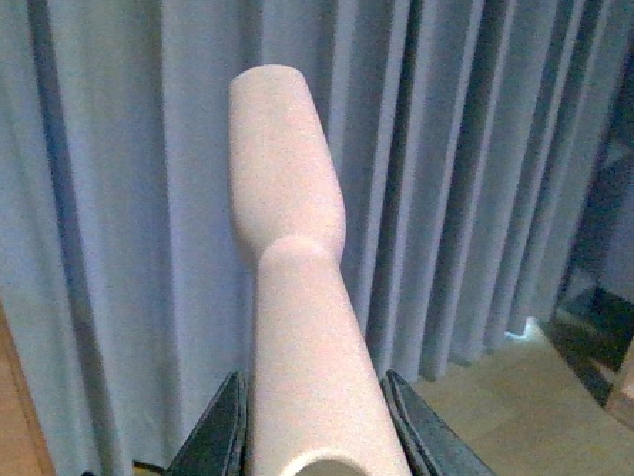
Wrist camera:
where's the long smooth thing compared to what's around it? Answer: it's between the two black gripper fingers, in front of the curtain.
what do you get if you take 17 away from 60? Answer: 43
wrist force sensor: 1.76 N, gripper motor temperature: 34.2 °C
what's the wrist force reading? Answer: 1.76 N
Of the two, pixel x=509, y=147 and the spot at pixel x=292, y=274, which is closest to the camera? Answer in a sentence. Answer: Of the spot at pixel x=292, y=274 and pixel x=509, y=147, the one nearer the lens is the spot at pixel x=292, y=274.
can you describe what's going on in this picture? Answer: a long, smooth beige object with a rounded end sticks up between two black gripper fingers. behind it hangs a pleated grey-blue curtain, with a tan floor below. there are some brown edges at the left and right sides of the view.
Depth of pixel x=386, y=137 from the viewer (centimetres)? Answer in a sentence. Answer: From where the picture was taken, pixel x=386, y=137 is about 94.3 cm away.
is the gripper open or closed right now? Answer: closed around something
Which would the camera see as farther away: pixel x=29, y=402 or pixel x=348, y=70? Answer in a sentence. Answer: In terms of distance to the camera, between pixel x=29, y=402 and pixel x=348, y=70 the larger belongs to pixel x=348, y=70.
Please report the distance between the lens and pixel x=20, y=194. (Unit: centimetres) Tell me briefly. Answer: The photo places pixel x=20, y=194 at a depth of 71.8 cm.
